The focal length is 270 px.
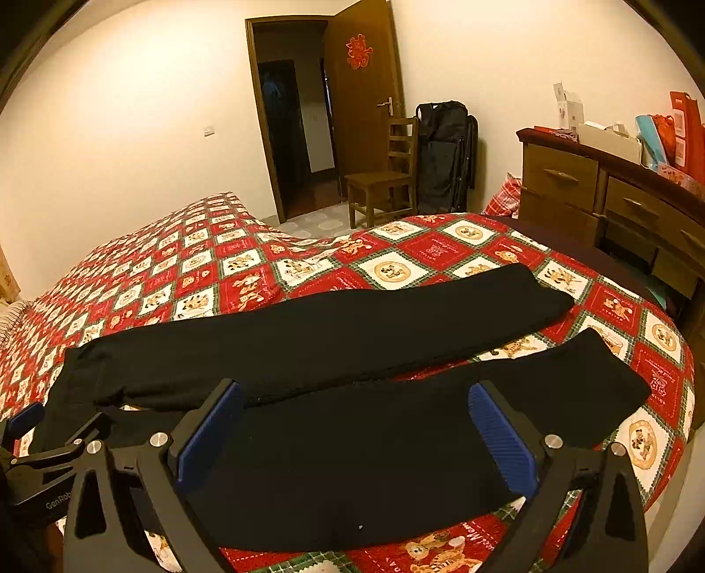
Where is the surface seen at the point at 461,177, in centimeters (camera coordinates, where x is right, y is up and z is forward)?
(63.6, 75.1, 140.4)

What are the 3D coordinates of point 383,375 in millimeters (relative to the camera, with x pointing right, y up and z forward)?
(25, -64, 237)

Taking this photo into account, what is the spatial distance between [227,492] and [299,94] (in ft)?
14.493

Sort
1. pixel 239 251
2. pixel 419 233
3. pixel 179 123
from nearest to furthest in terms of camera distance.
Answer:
pixel 419 233, pixel 239 251, pixel 179 123

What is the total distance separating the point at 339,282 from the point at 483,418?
0.288m

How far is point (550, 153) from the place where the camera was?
2.014 ft

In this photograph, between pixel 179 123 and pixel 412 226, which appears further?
pixel 179 123

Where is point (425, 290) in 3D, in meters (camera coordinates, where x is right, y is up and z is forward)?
(0.089, 0.017, 0.331)

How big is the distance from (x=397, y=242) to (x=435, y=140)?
1.475m

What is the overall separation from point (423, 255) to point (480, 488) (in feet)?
1.120

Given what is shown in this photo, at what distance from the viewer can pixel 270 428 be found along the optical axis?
0.204 metres

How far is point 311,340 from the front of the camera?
0.914ft

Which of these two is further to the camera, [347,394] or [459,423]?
[347,394]

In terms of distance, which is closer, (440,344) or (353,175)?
(440,344)

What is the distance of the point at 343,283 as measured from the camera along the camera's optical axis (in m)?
0.361

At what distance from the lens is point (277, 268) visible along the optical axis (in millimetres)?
450

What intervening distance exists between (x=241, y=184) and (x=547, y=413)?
2424mm

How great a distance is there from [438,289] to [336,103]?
265.2cm

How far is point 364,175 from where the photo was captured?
5.911 feet

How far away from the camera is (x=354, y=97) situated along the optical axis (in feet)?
6.149

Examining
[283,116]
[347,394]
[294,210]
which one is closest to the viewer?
[347,394]

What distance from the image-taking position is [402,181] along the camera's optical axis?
1.709m

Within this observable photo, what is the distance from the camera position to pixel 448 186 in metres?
1.483
